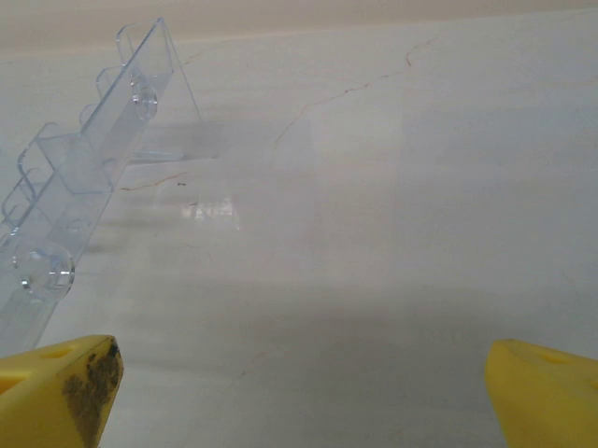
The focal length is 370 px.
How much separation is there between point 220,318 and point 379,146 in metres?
0.157

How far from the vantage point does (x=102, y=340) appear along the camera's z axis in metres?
0.087

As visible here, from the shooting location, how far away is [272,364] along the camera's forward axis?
0.167m

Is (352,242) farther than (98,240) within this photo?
No

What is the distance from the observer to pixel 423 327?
0.169m

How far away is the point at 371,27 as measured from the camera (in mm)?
377

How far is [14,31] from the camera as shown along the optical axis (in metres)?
0.459

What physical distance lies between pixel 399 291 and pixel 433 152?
11.0 centimetres

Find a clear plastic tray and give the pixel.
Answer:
(76, 187)

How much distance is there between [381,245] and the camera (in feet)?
0.661

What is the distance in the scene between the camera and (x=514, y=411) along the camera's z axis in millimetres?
82

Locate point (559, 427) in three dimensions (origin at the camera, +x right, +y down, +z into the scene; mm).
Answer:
(50, 39, 69)

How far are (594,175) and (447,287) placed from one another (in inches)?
4.81

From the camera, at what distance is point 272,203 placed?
0.233m

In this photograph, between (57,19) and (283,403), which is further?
(57,19)

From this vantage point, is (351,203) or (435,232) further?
(351,203)

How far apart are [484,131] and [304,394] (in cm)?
20.8

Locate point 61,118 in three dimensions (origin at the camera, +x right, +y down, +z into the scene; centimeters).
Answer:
(-22.1, -9.9, 34.0)
